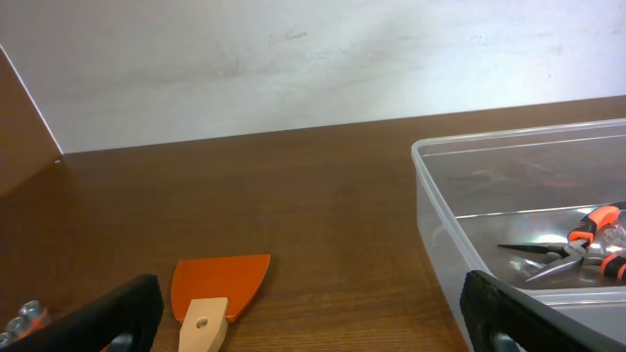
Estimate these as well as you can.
would 10 centimetres of forward travel leave the gripper short of the pliers at pixel (x=603, y=216) Answer: yes
Lateral offset direction of the pliers at pixel (x=603, y=216) relative to the TCP: left or right? Answer: right
